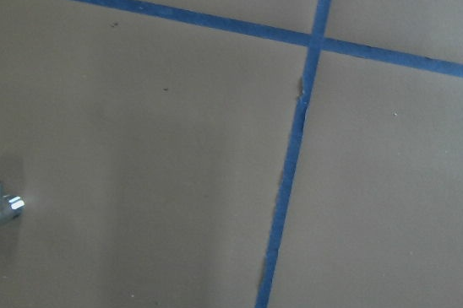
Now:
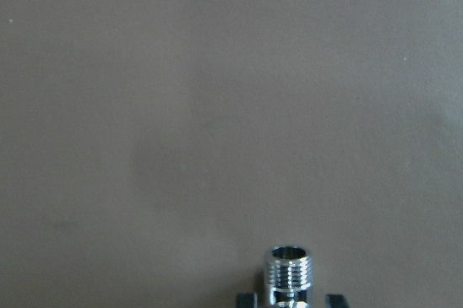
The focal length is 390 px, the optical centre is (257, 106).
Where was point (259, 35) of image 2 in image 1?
[1, 54]
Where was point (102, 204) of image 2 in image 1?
out of view
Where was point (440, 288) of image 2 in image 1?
[102, 210]
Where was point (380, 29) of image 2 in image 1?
[73, 55]
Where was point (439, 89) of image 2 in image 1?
[106, 94]
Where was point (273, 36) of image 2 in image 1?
[9, 56]
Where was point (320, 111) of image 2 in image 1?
[36, 103]
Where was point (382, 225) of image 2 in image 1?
[69, 172]
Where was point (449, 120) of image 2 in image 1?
[111, 113]
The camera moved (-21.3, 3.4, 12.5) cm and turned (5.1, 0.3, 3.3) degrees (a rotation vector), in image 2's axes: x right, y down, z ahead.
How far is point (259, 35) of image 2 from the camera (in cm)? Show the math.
Match in image 1: (1, 54)
Lens distortion: small
With the camera's turn undone = (1, 54) rotated by (-5.1, -0.3, -3.3) degrees = (-2, 104)
Shift in x = -2 - 259 = -261 px
Pixels from centre = -2 - 257 = -259 px
Depth = (focal length * move right - pixels from centre * move ahead) / shift = (390 * (-21.3) - (-259) * 12.5) / (-261) = (-8307 - (-3237.5)) / (-261) = -5069.5 / (-261) = 19.4 cm
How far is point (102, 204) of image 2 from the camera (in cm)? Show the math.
Match in image 1: out of view, so can't triangulate
Depth ≈ 19.5 cm
